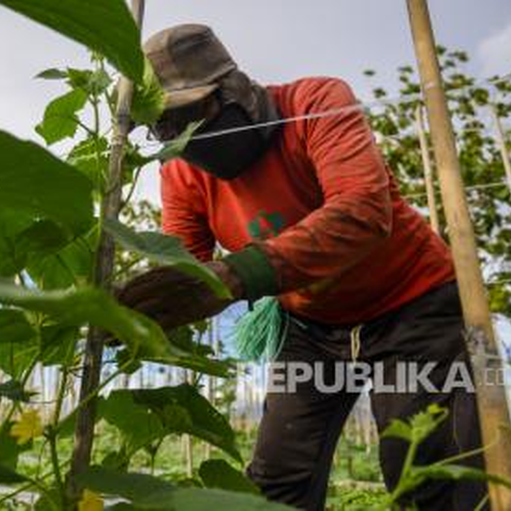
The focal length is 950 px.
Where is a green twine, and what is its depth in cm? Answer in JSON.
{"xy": [260, 332], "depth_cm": 183.7}
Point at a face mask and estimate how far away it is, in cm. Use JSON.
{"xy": [228, 145], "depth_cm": 162.8}
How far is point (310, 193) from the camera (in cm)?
166.9
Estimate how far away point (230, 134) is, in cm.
160.3
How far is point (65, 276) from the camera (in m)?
1.207
